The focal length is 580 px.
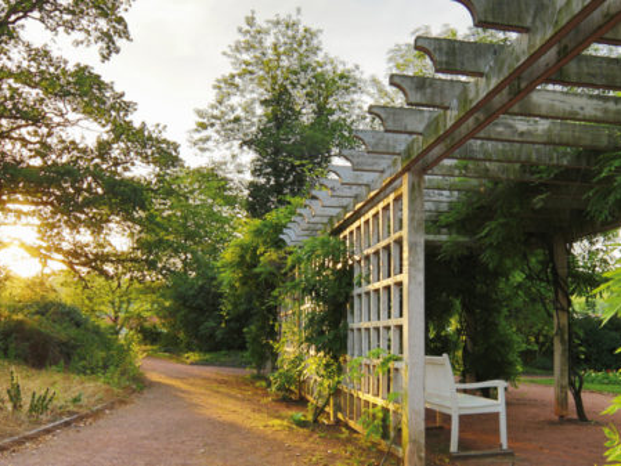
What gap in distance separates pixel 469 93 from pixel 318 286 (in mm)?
3769

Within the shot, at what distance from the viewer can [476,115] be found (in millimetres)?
3702

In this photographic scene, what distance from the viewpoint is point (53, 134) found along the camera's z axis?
43.2 ft

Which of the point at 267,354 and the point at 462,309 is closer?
the point at 462,309

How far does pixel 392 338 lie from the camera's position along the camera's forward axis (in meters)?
5.20

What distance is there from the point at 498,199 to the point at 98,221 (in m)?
9.56

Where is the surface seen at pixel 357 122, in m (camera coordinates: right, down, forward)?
(2.08, -4.89, 25.63)

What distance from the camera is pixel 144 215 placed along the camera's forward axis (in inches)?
583

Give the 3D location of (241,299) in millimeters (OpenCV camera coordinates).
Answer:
(-1394, 1340, 11742)

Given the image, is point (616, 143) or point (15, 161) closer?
point (616, 143)

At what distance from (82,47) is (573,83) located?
1360cm

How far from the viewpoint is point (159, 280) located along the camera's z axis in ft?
49.9

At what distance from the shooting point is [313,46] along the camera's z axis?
26.2 metres

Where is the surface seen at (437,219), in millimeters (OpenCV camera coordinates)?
(1586, -172, 7200)

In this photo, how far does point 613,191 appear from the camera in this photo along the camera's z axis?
16.3 ft

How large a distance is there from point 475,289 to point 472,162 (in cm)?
356

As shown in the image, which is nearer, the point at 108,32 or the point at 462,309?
the point at 462,309

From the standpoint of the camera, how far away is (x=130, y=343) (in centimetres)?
1195

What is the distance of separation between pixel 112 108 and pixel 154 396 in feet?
23.2

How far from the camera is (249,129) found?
83.3ft

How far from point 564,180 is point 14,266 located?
11.0m

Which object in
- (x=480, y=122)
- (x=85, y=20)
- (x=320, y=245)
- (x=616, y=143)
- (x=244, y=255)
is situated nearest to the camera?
(x=480, y=122)

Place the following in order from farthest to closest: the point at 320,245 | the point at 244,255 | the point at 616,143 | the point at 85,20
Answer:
the point at 85,20 → the point at 244,255 → the point at 320,245 → the point at 616,143
